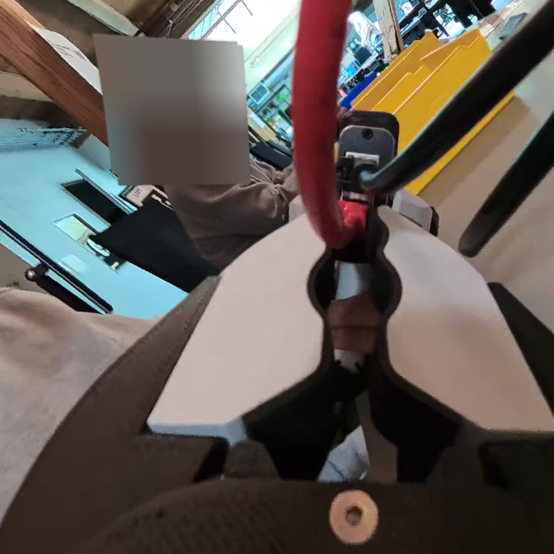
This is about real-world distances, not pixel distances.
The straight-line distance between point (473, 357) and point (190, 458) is 1.9 in.
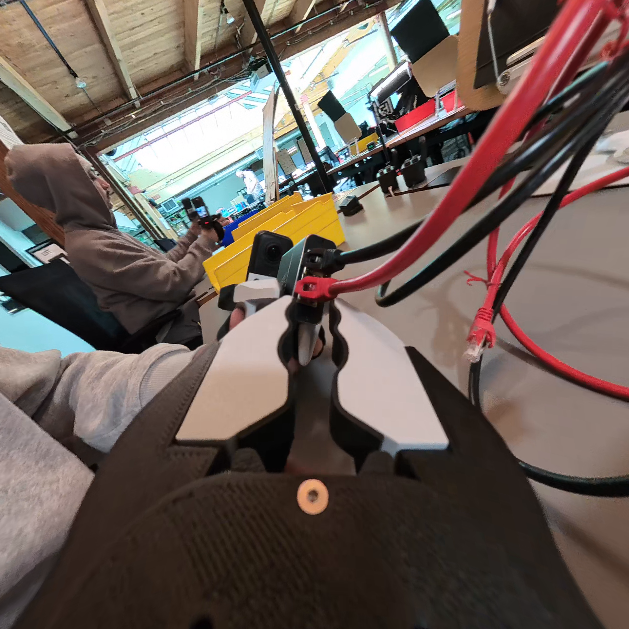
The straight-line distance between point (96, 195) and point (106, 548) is 45.4 in.
